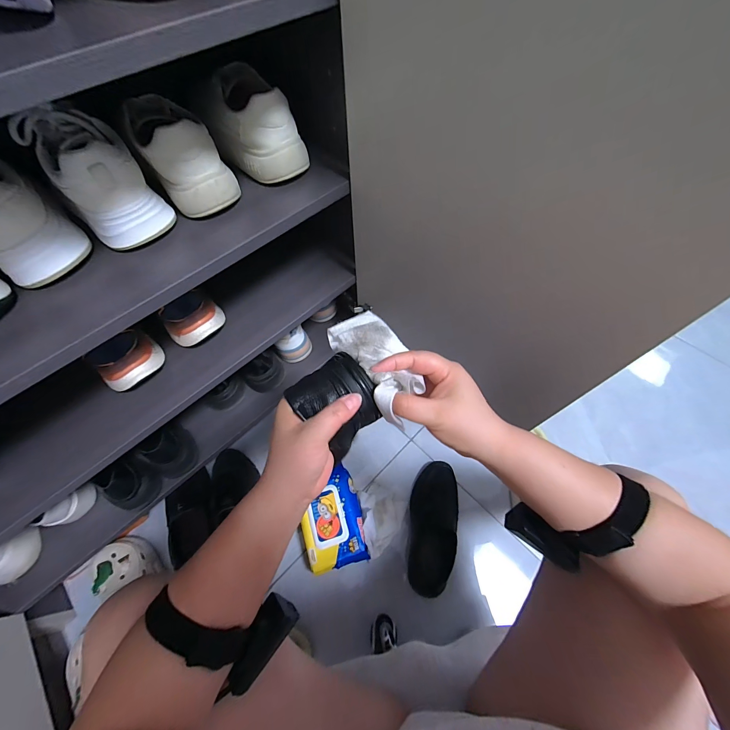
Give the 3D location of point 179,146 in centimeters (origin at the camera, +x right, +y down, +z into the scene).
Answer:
(-21.0, -24.7, 35.6)

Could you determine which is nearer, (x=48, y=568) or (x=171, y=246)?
(x=171, y=246)

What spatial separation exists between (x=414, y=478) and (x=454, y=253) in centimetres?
51.5

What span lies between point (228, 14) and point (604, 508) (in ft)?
1.62

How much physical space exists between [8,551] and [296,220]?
28.57 inches

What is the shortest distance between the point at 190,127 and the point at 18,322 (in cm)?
29.3

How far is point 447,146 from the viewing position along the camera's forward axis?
466 mm

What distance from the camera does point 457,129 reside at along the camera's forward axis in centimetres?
44.9

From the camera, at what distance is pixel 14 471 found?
1.470 ft

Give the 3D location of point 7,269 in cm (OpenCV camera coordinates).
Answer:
(-38.8, -10.3, 34.1)

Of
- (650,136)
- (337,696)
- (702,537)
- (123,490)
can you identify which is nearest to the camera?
(702,537)

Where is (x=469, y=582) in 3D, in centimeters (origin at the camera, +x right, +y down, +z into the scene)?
(21.9, 45.5, 65.9)

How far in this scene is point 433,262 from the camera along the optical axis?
597mm

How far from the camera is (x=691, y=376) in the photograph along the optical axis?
82.5 centimetres

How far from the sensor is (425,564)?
0.66 metres

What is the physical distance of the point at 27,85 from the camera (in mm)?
206

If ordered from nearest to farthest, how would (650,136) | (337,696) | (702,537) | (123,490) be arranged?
(702,537) < (650,136) < (337,696) < (123,490)

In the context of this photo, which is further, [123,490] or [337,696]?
[123,490]

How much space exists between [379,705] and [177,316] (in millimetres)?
619

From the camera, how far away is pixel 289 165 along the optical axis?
1.402ft

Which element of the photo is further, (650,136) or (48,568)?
(48,568)

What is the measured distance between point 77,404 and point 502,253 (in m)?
0.71

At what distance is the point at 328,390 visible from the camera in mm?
283
